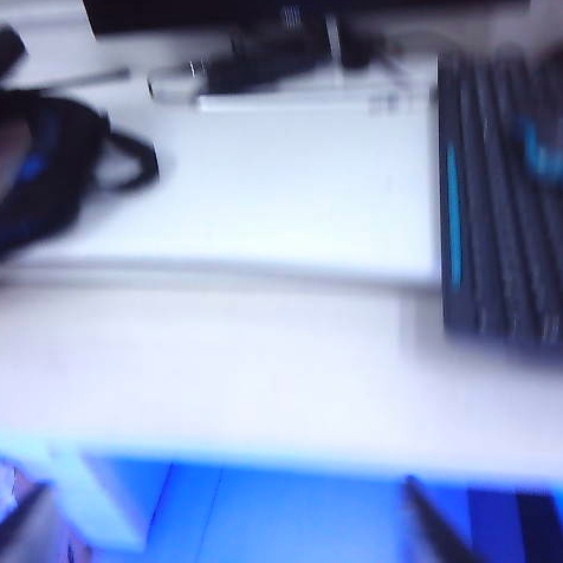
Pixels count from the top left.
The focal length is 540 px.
Query: Along the approach direction, how far is the black keyboard at (x=536, y=208) past the fingertips?
A) 6.4 in B) 12.8 in C) 3.2 in D) 25.8 in
Result: B
Query: Left or right of the gripper: the black keyboard at (x=536, y=208)?
A) left B) right
Result: B
